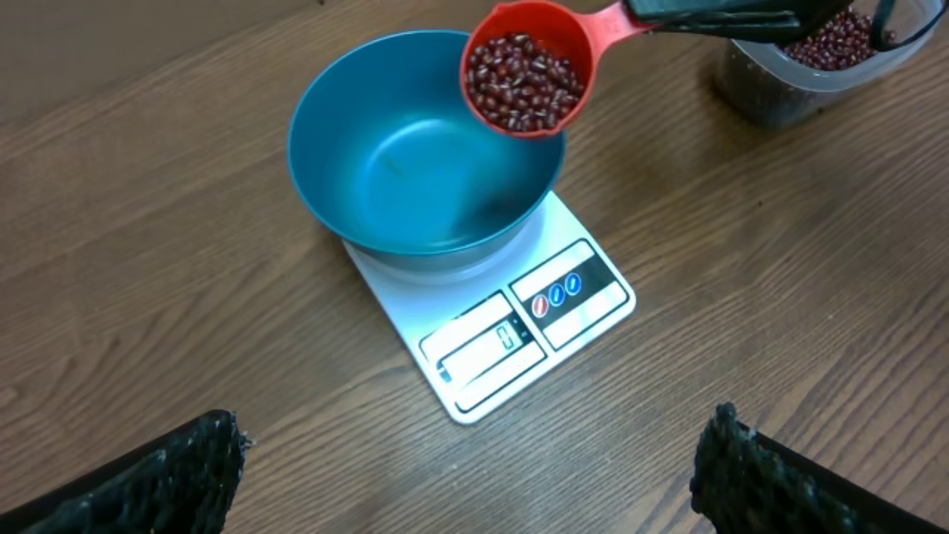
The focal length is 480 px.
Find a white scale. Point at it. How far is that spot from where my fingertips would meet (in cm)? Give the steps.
Where the fingertips would meet: pixel (471, 438), depth ≈ 9.5 cm
White scale: pixel (493, 319), depth ≈ 32.8 cm
Ahead = object depth - fingertip depth = 32.8 - 9.5 = 23.3 cm
Right of the fingertips ≈ 1.3 cm
Down from the fingertips ≈ 0.1 cm
Distance = √(ahead² + right² + down²) = √(23.3² + 1.3² + 0.1²) = 23.3 cm
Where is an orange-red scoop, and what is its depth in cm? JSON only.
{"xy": [579, 36], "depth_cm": 22.0}
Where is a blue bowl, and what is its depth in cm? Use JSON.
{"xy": [417, 183], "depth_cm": 34.9}
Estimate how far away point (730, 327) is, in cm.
34.4
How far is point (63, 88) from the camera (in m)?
0.450
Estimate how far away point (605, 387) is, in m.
0.328
